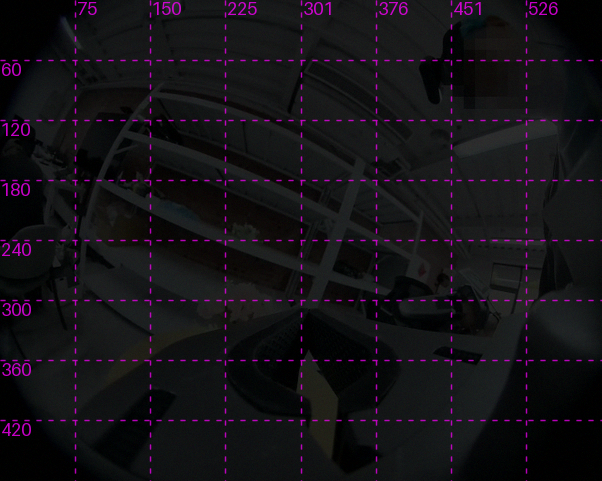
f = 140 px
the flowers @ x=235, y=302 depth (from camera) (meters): 0.23
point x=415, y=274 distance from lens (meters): 1.39
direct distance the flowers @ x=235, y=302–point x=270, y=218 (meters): 1.34
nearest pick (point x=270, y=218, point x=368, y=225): point x=270, y=218
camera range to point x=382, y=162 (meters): 1.76
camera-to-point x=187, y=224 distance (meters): 0.72
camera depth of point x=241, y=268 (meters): 1.42
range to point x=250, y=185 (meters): 1.04
